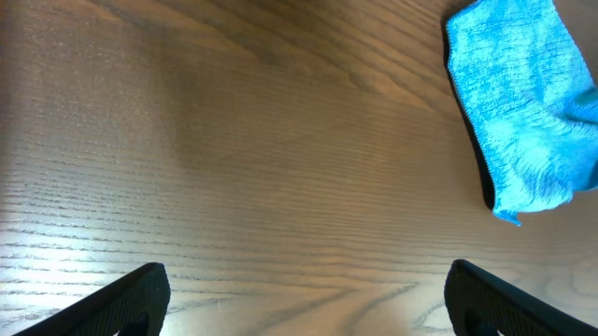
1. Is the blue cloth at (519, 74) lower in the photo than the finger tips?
No.
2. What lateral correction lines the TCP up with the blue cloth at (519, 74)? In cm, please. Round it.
right 24
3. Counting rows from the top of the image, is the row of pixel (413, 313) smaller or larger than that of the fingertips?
Larger.
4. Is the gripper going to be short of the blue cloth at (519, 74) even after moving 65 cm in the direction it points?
No.
